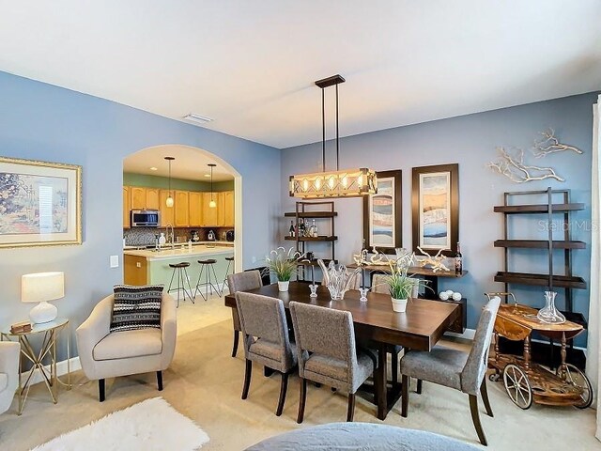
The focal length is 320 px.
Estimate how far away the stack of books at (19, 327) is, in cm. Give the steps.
Endpoints: (10, 330), (31, 326)
True span ≈ 17.8 cm
Apparent span = √((31 - 10)² + (330 - 326)²) = 21 px
Depth = focal length · true span / apparent span = 320 · 17.8 / 21 = 271.2 cm
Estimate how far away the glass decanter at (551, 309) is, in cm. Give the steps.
Endpoints: (551, 290), (551, 323)
True span ≈ 27.2 cm
Apparent span = 323 - 290 = 33 px
Depth = focal length · true span / apparent span = 320 · 27.2 / 33 = 263.8 cm
